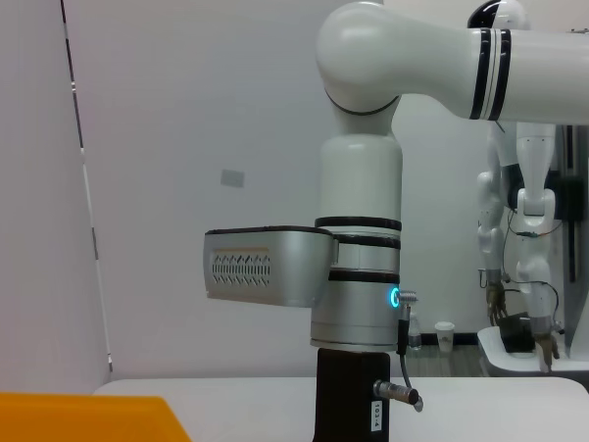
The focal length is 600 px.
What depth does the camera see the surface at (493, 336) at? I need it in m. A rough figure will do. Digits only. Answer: 2.2
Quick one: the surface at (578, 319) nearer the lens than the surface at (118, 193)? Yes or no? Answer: no
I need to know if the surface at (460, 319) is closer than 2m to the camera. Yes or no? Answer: no
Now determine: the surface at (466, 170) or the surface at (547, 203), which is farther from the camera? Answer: surface at (466, 170)
